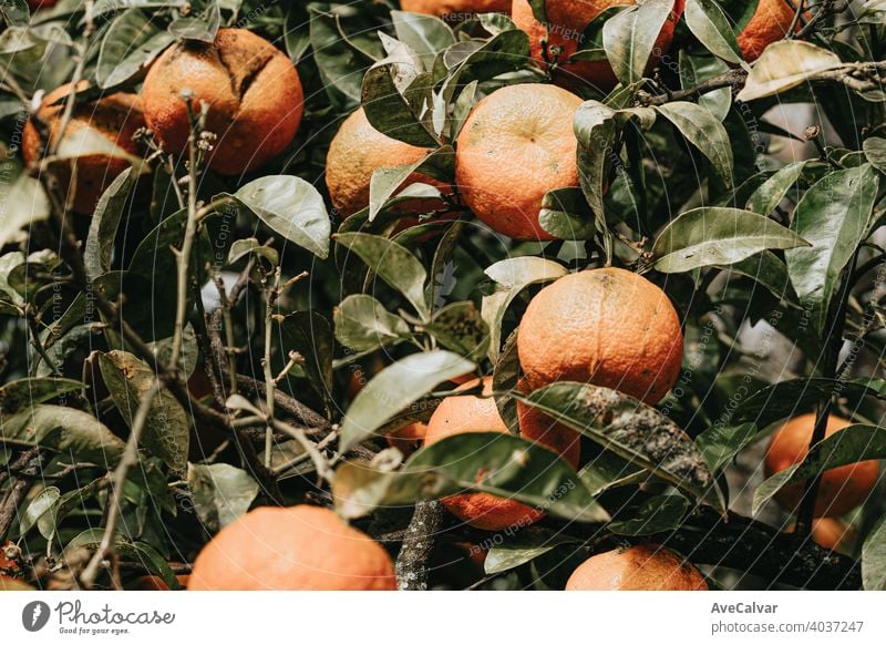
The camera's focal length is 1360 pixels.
Where along the depth axis is the orange seen at [292, 555], counting from the camera?
1) 28.8 cm 2) 171.1 cm 3) 52.2 cm 4) 94.5 cm
3) 52.2 cm

Where along the depth axis is the green leaf seen at [473, 474], counting from the camera?
1) 33.9 cm 2) 51.7 cm
2) 51.7 cm

Where along the depth axis is the tree branch seen at [419, 545], counting from the camera?
1) 281.0 cm 2) 104.5 cm 3) 63.7 cm 4) 171.3 cm
3) 63.7 cm

Where along the depth axis is the point at [522, 212], counting from the camera?
1) 63.4 cm 2) 213.4 cm 3) 34.6 cm 4) 116.4 cm
1) 63.4 cm

